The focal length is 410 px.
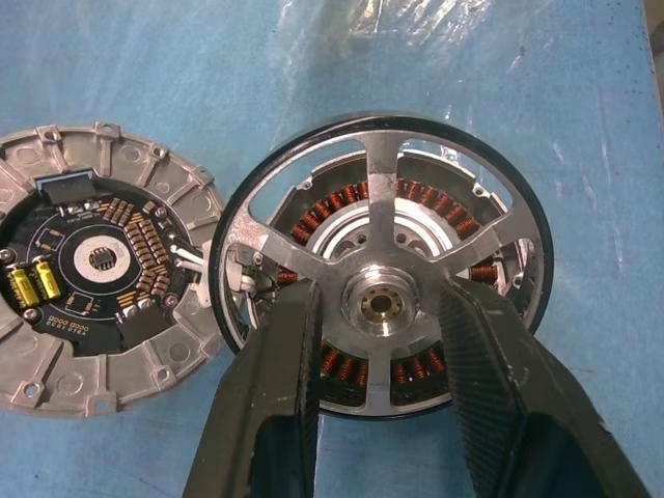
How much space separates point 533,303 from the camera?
11.5cm

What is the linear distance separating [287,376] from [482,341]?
0.034 m

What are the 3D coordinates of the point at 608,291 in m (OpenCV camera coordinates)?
(0.103, 0.014, 0.152)

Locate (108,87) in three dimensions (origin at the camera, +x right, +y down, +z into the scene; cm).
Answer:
(-14.5, -10.6, 25.6)

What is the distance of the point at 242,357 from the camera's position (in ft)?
0.236

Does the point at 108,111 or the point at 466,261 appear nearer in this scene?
the point at 466,261

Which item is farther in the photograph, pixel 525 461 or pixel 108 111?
pixel 108 111

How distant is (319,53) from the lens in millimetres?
237

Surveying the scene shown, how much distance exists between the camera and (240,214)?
4.45 inches

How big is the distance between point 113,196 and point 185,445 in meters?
0.105

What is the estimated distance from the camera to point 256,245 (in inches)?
4.41

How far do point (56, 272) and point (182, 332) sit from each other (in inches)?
1.50

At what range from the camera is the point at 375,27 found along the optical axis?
0.235 meters

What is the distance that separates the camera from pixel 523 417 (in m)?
0.060

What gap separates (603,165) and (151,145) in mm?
179

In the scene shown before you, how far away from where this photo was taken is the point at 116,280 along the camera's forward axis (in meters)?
0.120

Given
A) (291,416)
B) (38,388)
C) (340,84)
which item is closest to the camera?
(291,416)

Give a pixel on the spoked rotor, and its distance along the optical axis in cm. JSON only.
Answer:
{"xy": [386, 167], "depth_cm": 9.1}
